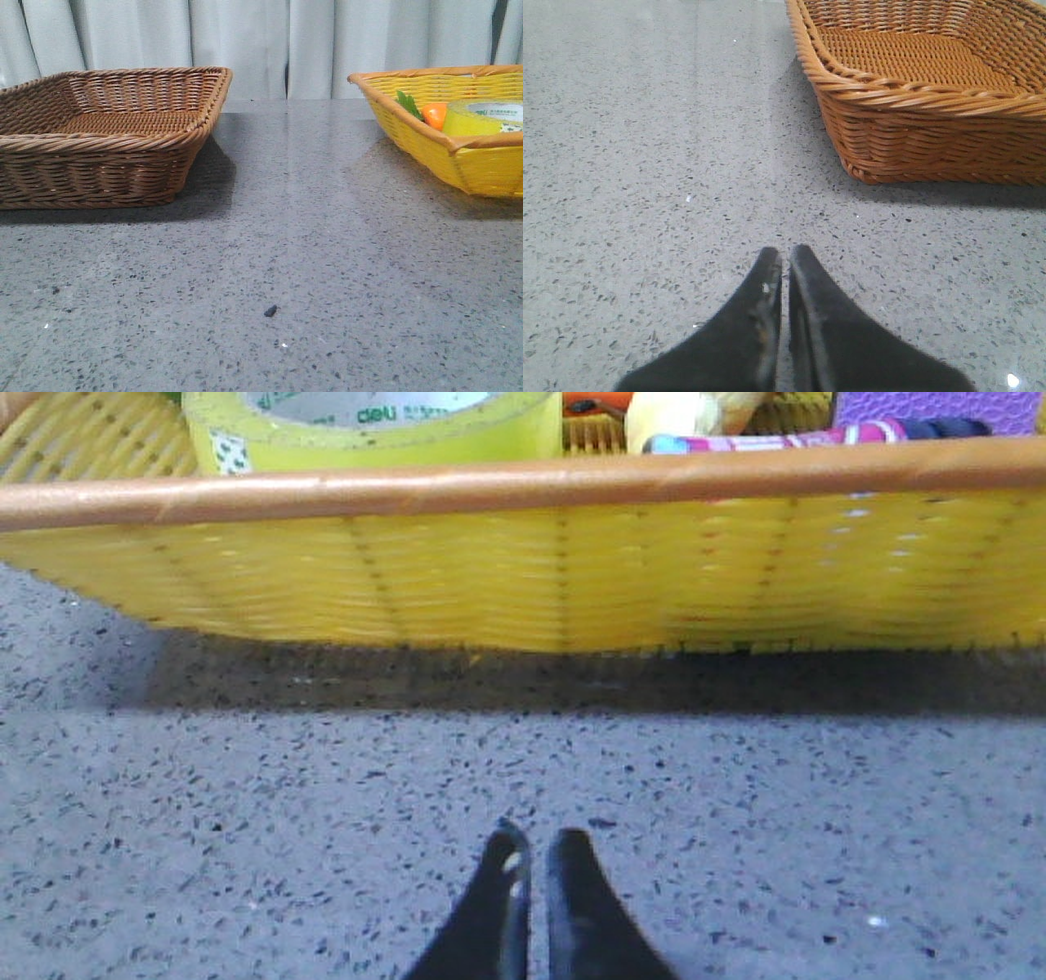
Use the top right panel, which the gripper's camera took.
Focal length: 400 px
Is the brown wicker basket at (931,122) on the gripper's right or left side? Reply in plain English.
Compared with the jaws, the brown wicker basket at (931,122) is off to the right.
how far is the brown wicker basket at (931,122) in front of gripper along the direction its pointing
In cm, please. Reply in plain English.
For the fingertips to be even with the brown wicker basket at (931,122), the arm must advance 8.1 centimeters.
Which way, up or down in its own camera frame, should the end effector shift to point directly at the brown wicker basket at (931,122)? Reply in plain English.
In the wrist camera image, pointing straight at the brown wicker basket at (931,122) requires the gripper to move up.
